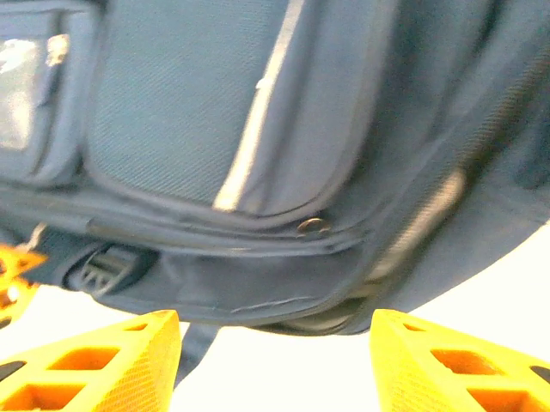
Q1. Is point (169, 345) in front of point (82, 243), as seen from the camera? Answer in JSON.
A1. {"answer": true}

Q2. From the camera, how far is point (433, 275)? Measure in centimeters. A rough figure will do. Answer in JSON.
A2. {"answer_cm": 17}

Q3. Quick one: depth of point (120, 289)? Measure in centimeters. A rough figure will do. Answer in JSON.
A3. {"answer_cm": 20}

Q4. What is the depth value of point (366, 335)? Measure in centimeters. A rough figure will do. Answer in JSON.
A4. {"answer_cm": 19}

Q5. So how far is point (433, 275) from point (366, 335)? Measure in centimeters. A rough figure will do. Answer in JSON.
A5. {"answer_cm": 5}

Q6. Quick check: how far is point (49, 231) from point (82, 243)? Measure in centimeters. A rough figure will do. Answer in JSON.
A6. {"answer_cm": 3}

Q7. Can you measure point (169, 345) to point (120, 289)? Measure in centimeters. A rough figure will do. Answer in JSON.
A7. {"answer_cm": 13}

